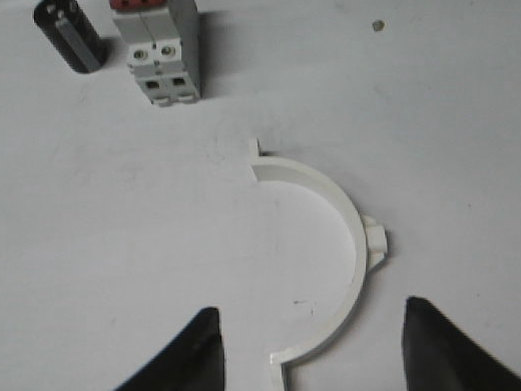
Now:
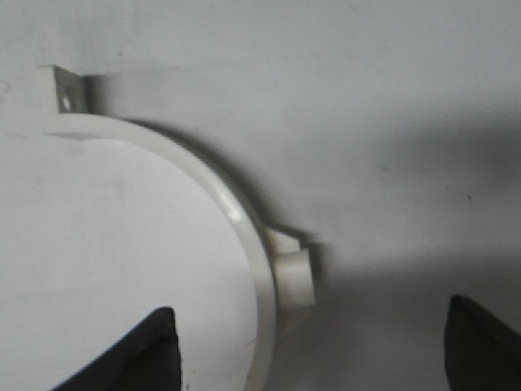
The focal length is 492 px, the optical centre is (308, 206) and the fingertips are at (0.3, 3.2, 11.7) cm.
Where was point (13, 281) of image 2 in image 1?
[215, 251]
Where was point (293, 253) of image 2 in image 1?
[375, 226]
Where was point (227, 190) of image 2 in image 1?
[342, 192]
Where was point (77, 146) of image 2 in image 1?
[256, 184]
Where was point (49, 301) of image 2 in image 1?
[234, 262]
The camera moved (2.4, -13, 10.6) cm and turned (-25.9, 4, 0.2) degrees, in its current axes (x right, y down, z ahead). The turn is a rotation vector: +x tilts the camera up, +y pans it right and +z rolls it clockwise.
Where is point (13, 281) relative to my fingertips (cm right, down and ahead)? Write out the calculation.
Match in image 1: (215, 251)
Lens distortion: small
Without the rotation = (215, 251) rotated by (25.9, -4, -0.2) degrees = (171, 19)
Parallax in y = 19 - 281 = -262 px
Pixels from centre = 19 - 206 = -187 px
Depth = (focal length * move down - pixels from centre * move ahead) / parallax = (492 * (-13) - (-187) * 10.6) / (-262) = (-6396 - (-1982.2)) / (-262) = -4413.8 / (-262) = 16.8 cm
Right of the camera = (x - centre x) * depth / focal length = (13 - 308) * 16.8 / 492 = -10.1 cm
Down from the camera = (y - centre y) * depth / focal length = (281 - 206) * 16.8 / 492 = 2.6 cm
From the fingertips = (right, down, depth) - fingertips = (-10.1, 2.6, 16.8) - (0.3, 3.2, 11.7) = (-10.4, -0.6, 5.1) cm
Between the fingers? no
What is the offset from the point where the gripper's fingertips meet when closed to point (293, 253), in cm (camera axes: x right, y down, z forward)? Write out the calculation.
Match in image 1: (375, 226)
Lens distortion: small
Without the rotation = (375, 226) rotated by (25.9, -4, -0.2) degrees = (344, -8)
Parallax in y = -8 - 253 = -261 px
Pixels from centre = -8 - 206 = -214 px
Depth = (focal length * move down - pixels from centre * move ahead) / parallax = (492 * (-13) - (-214) * 10.6) / (-261) = (-6396 - (-2268.4)) / (-261) = -4127.6 / (-261) = 15.8 cm
Right of the camera = (x - centre x) * depth / focal length = (293 - 308) * 15.8 / 492 = -0.5 cm
Down from the camera = (y - centre y) * depth / focal length = (253 - 206) * 15.8 / 492 = 1.5 cm
From the fingertips = (right, down, depth) - fingertips = (-0.5, 1.5, 15.8) - (0.3, 3.2, 11.7) = (-0.8, -1.7, 4.1) cm
Between the fingers? no
